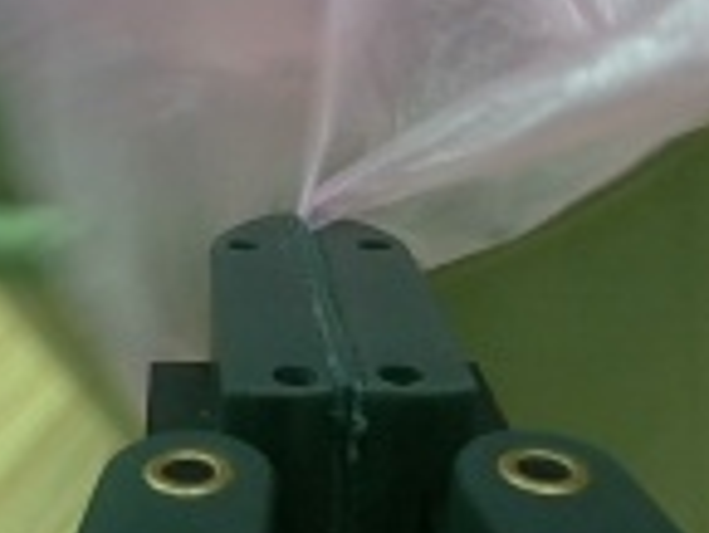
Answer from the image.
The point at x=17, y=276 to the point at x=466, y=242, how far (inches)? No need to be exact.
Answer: 3
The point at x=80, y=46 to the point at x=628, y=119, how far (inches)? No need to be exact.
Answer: 3
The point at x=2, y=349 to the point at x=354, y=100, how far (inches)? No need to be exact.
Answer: 15
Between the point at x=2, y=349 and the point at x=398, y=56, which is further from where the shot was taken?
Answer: point at x=2, y=349
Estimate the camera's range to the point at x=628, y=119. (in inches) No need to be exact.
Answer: 6
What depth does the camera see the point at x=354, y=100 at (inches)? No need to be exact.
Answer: 6
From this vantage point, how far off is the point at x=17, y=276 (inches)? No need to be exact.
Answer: 6
